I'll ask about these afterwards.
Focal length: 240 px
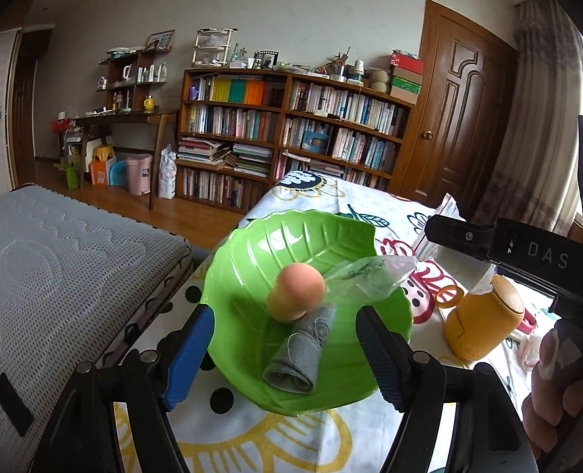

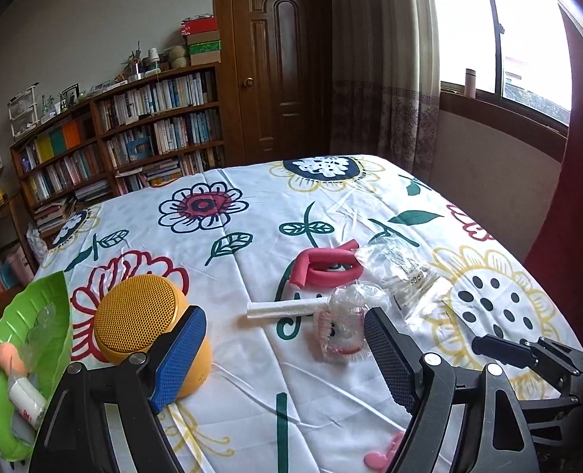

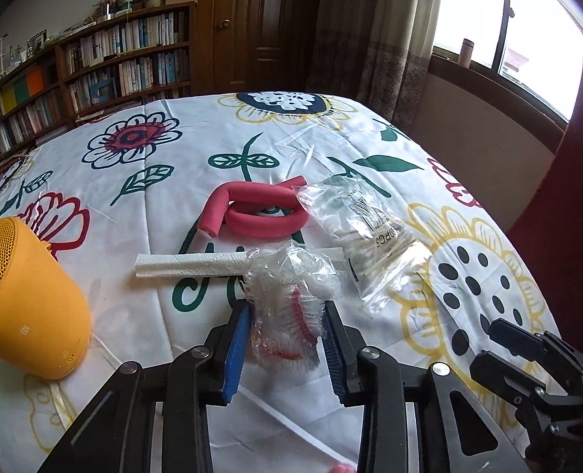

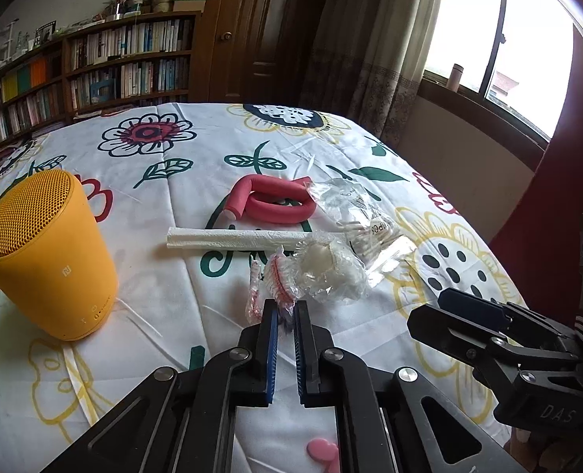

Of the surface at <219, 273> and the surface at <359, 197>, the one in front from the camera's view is the surface at <219, 273>.
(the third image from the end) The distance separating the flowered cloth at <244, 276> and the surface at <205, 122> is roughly 139.7 centimetres.
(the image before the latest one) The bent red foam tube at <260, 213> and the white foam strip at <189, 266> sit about 6.9 centimetres from each other.
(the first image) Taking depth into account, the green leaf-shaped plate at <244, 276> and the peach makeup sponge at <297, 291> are 6.7 centimetres apart.
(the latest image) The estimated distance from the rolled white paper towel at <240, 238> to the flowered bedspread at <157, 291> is 6.8 centimetres.
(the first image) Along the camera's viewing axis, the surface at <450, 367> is 6.4 centimetres out.
